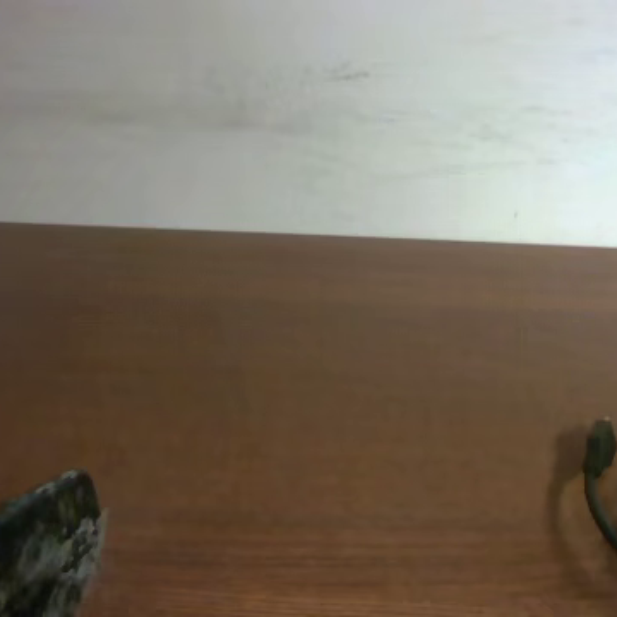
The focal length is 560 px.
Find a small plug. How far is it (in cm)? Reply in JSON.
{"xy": [602, 444], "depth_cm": 33.7}
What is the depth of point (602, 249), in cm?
62.2
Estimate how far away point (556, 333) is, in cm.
46.8
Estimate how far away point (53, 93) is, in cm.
56.6
